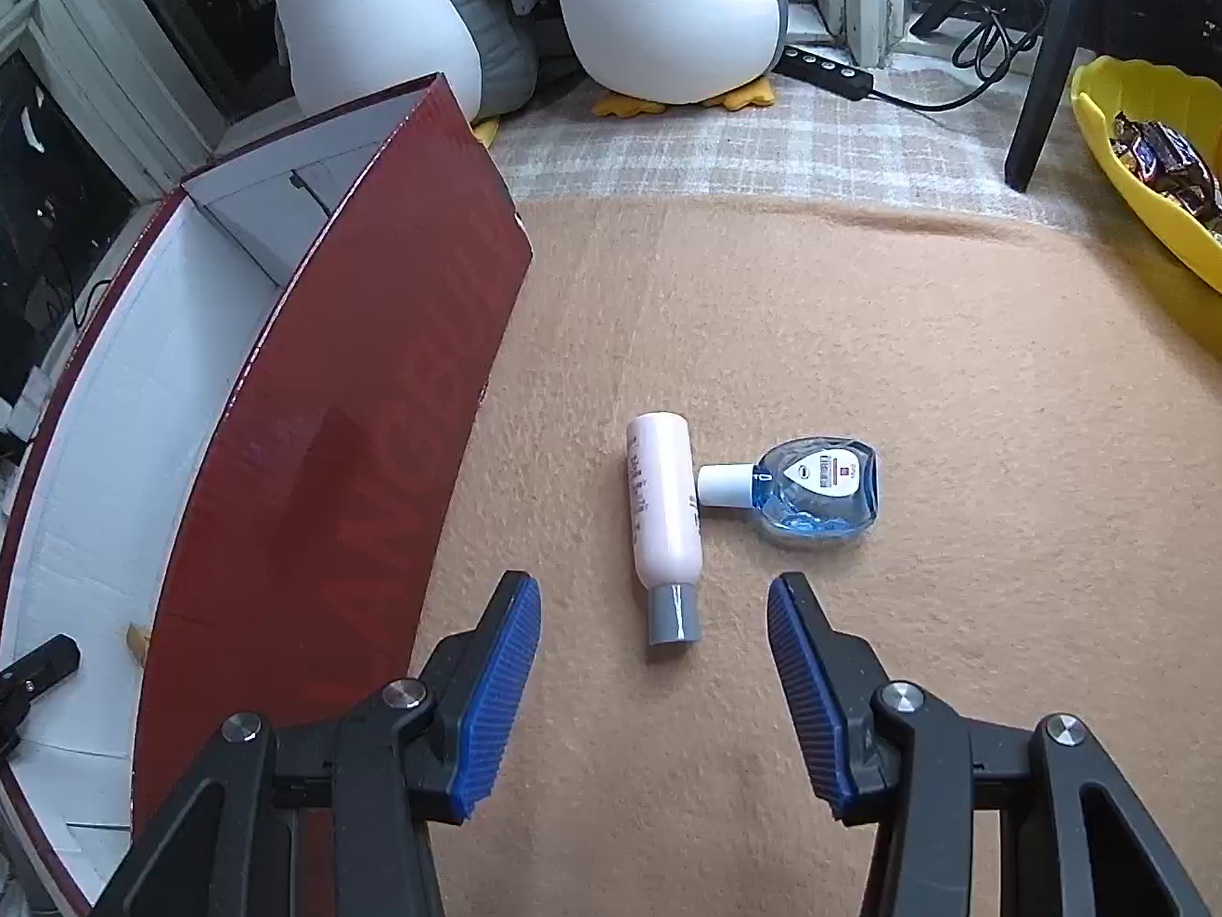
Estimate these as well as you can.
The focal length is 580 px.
The physical width of the small blue bottle comes out to 1.1 inches.
The 3D distance between the tripod leg at (1063,30) and the small blue bottle at (811,486) comes to 10.0 inches.
The longest side of the small blue bottle is approximately 2.2 inches.
